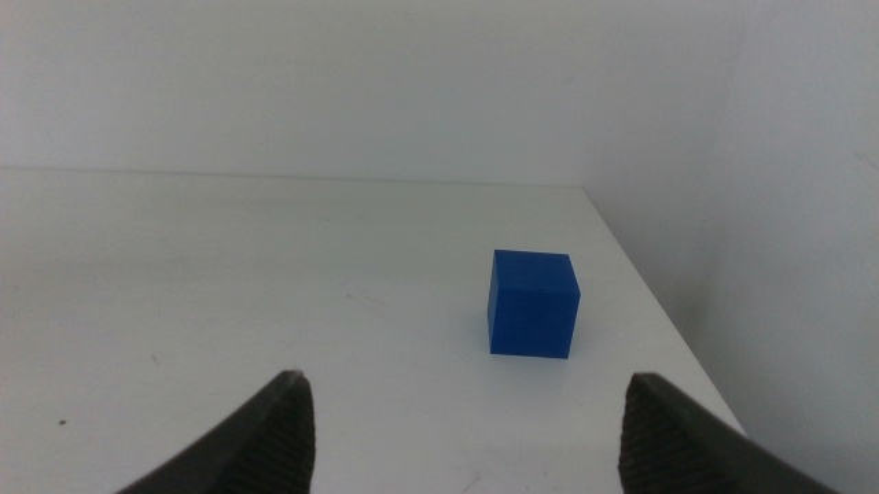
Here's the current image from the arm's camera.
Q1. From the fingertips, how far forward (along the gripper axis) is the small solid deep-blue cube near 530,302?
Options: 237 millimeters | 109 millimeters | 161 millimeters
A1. 237 millimeters

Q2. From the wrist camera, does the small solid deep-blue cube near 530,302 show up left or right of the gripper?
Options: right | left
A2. right

